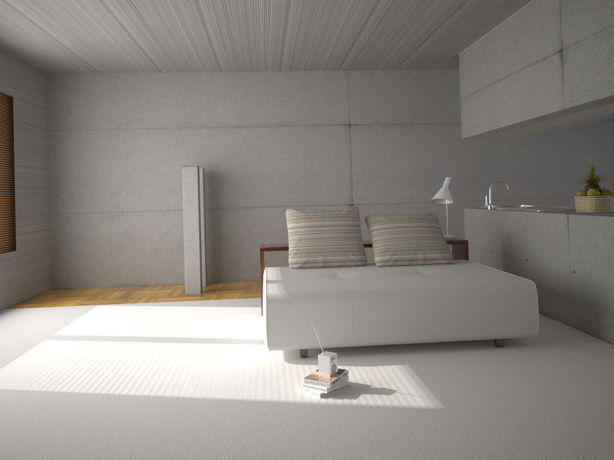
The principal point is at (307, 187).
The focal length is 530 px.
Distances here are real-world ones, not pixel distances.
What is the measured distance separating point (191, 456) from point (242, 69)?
20.1 ft

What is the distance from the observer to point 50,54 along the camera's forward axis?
676 centimetres

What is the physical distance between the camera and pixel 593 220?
174 inches

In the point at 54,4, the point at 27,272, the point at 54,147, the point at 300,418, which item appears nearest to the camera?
the point at 300,418

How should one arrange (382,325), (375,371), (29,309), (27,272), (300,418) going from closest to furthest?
(300,418) < (375,371) < (382,325) < (29,309) < (27,272)

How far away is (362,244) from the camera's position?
5443 mm

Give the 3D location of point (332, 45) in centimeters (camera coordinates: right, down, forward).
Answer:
(32, -180, 670)

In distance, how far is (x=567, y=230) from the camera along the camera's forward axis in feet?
15.8

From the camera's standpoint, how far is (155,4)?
513 cm

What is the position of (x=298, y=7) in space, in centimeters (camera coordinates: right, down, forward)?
(-9, -181, 532)

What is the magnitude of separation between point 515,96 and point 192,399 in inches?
176

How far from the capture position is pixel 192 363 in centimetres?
401

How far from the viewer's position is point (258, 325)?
515cm

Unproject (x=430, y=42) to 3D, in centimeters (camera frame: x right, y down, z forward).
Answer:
(156, -184, 670)

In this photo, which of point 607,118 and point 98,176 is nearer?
point 607,118

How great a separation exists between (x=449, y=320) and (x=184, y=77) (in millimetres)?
5498

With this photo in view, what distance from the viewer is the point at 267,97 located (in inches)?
315

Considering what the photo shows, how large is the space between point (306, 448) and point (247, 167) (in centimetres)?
564

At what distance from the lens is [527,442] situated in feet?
8.56

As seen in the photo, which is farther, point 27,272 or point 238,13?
point 27,272

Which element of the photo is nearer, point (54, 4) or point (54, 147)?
point (54, 4)

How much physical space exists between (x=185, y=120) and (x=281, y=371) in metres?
4.99

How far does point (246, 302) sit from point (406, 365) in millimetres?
2878
